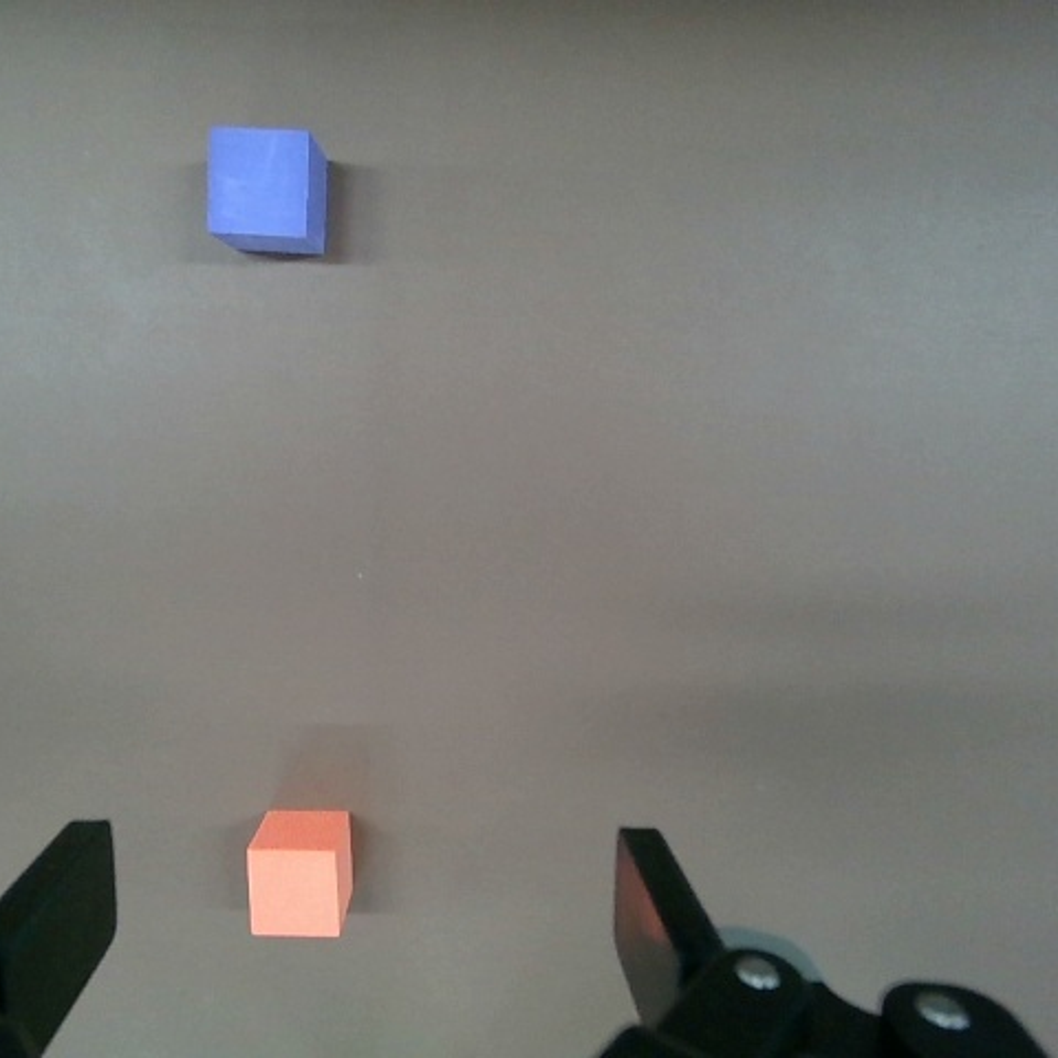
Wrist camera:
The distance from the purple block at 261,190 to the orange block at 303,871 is 43.2 centimetres.
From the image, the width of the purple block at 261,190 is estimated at 7.2 centimetres.
